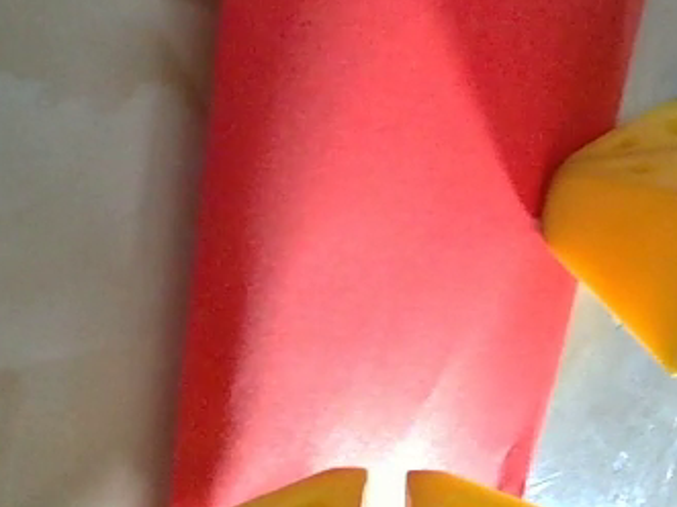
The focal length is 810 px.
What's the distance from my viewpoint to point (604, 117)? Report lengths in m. 0.150 m.
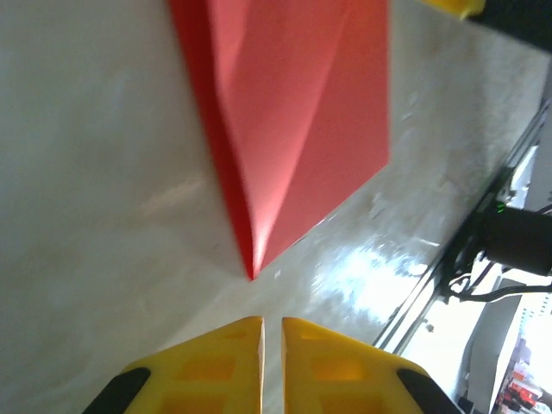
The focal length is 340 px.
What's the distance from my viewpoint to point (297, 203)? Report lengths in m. 0.125 m.
